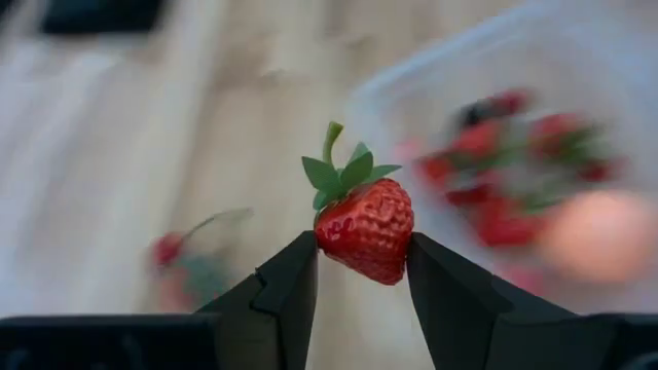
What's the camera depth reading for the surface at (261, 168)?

roughly 9.1in

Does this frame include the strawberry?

yes

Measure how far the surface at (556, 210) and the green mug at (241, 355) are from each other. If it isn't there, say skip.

skip

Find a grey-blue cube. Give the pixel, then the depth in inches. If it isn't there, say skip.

skip

